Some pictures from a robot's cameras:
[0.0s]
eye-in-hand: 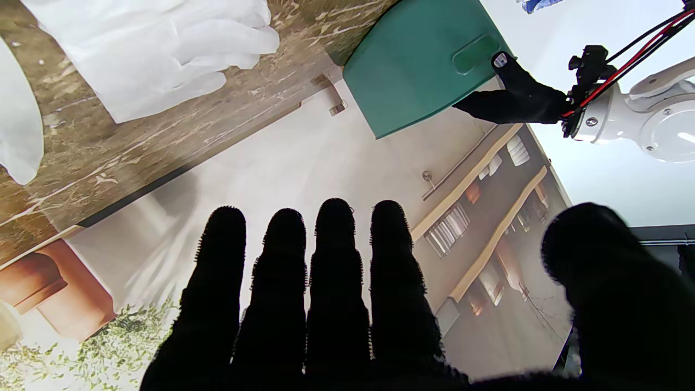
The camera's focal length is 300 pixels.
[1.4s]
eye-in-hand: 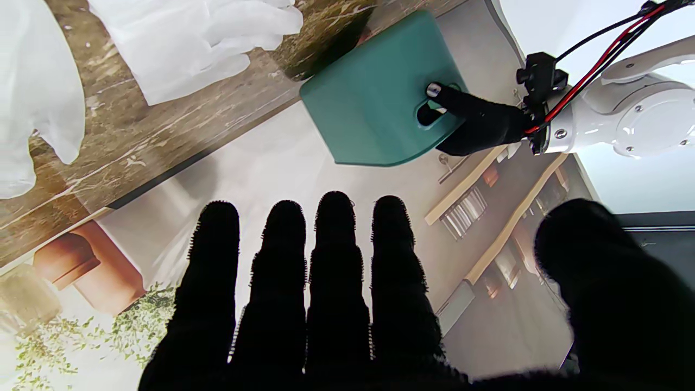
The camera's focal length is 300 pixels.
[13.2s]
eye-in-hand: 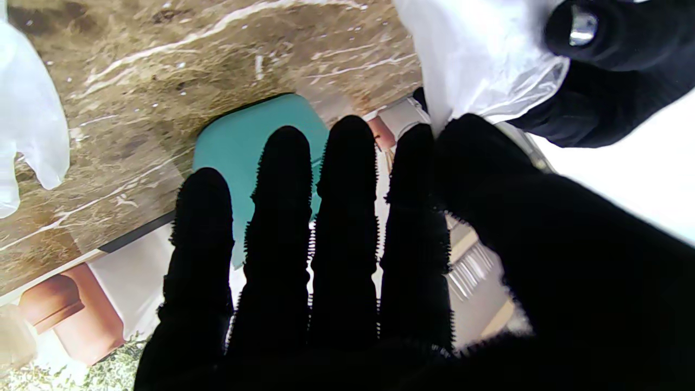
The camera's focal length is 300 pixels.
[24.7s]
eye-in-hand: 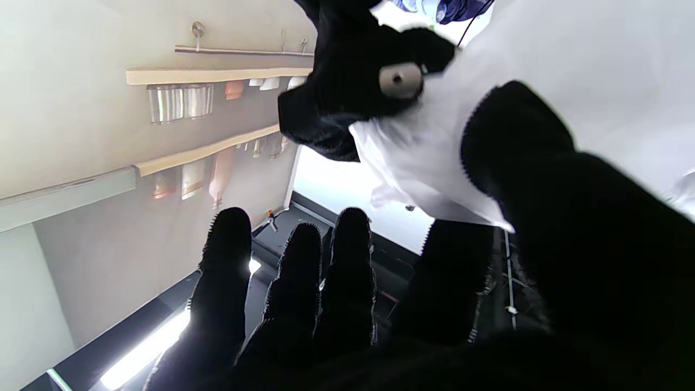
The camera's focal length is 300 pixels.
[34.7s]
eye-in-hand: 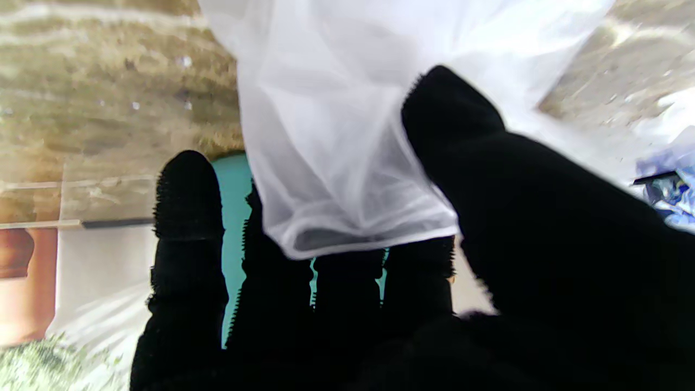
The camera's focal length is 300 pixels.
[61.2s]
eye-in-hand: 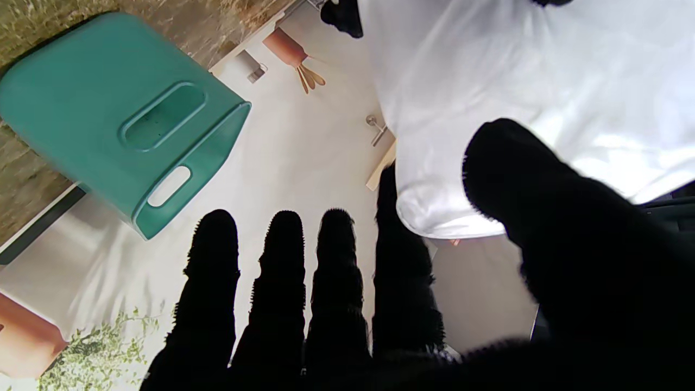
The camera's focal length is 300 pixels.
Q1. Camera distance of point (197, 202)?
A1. 60.5cm

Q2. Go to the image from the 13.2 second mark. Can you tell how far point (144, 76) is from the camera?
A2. 20.3cm

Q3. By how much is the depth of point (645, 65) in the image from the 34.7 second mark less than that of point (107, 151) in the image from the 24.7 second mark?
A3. 42.6cm

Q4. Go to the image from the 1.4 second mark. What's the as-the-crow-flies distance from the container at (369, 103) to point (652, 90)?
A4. 28.6cm

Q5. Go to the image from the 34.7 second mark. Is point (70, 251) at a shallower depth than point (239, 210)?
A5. no

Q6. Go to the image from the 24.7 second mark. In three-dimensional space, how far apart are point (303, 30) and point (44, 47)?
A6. 64.2cm

